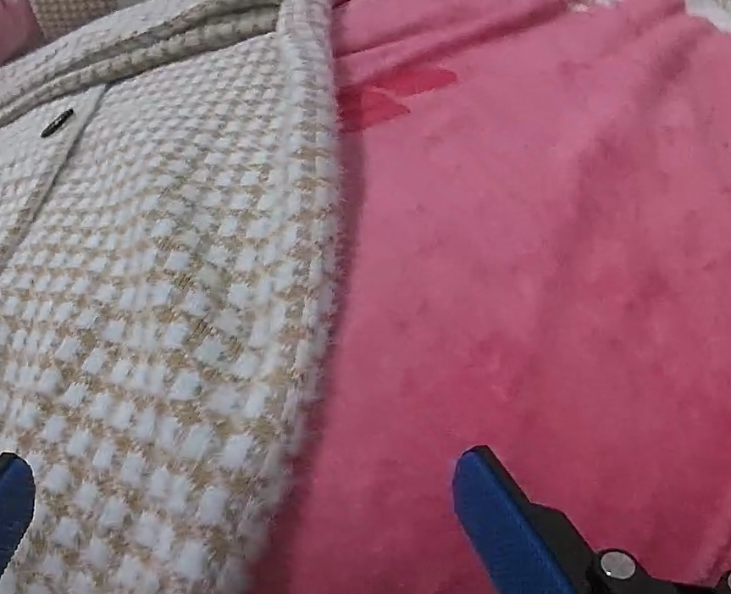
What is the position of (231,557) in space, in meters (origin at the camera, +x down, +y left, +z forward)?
(0.066, 0.031, 0.117)

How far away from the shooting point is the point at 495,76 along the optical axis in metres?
0.233

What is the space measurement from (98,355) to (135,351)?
16mm

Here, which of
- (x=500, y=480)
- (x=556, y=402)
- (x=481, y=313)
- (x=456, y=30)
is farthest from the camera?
(x=456, y=30)

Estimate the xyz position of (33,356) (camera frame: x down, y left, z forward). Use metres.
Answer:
(0.022, 0.121, 0.164)

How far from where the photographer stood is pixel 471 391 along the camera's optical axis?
0.135 m

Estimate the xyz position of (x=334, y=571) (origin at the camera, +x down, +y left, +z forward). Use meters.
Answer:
(0.068, 0.005, 0.118)

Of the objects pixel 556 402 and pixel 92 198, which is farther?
pixel 92 198

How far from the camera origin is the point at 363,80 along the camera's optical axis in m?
0.256

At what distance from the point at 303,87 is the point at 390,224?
7.8cm

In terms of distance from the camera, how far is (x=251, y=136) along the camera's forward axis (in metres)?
0.229

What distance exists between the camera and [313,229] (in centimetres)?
17.3

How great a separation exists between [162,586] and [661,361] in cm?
14.4

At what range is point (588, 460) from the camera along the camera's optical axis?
0.386 ft

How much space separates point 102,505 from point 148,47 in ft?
1.012

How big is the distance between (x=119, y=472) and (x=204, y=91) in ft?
0.719

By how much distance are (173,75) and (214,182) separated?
0.488 ft

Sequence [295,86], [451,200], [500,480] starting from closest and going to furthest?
1. [500,480]
2. [451,200]
3. [295,86]

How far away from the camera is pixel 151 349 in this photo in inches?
6.07

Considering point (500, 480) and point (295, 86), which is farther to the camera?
point (295, 86)

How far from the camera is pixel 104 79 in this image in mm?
317

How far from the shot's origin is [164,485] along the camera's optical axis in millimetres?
129

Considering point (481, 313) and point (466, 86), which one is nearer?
point (481, 313)
